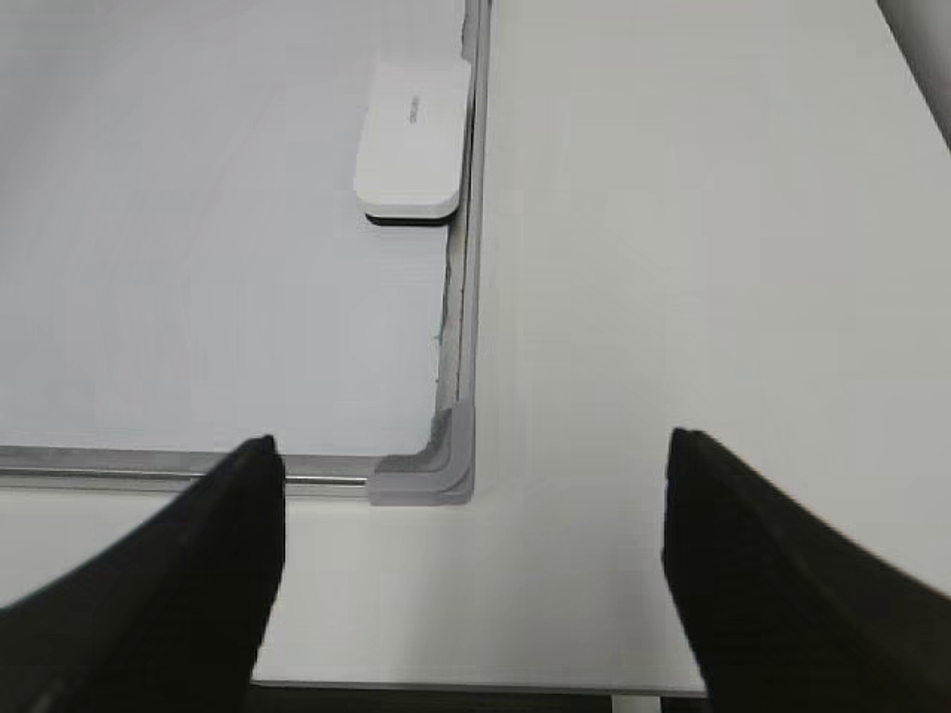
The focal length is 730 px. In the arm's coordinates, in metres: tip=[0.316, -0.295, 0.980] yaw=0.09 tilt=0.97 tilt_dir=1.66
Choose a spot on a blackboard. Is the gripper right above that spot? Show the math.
Blackboard: at (422, 473)
Going straight down, the gripper lands at: (464, 653)
Error right in the image ≈ -0.019 m
Error up in the image ≈ 0.075 m
Image right, in the arm's axes = (cos(yaw), sin(yaw)) = (cos(0.09), sin(0.09)) = (0.996, 0.090)
Image up, in the arm's axes = (-sin(yaw), cos(yaw)) = (-0.090, 0.996)
Move = error right × image right + error up × image up = -0.019 × (0.996, 0.090) + 0.075 × (-0.090, 0.996) = (-0.026, 0.073) m
Target = tip + move = (0.316, -0.295) + (-0.026, 0.073) = (0.290, -0.222) m
Distance to move = √((-0.026)² + 0.073²) = 0.077 m
Lined up (within 0.02 m)? 0.077 ≥ 0.02, so no
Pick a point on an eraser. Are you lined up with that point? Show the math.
Eraser: at (415, 137)
Going straight down, the gripper lands at: (464, 653)
Error right in the image ≈ -0.029 m
Error up in the image ≈ 0.292 m
Image right, in the arm's axes = (cos(yaw), sin(yaw)) = (cos(0.09), sin(0.09)) = (0.996, 0.090)
Image up, in the arm's axes = (-sin(yaw), cos(yaw)) = (-0.090, 0.996)
Move = error right × image right + error up × image up = -0.029 × (0.996, 0.090) + 0.292 × (-0.090, 0.996) = (-0.055, 0.288) m
Target = tip + move = (0.316, -0.295) + (-0.055, 0.288) = (0.261, -0.007) m
Distance to move = √((-0.055)² + 0.288²) = 0.293 m
Lined up (within 0.02 m)? 0.293 ≥ 0.02, so no
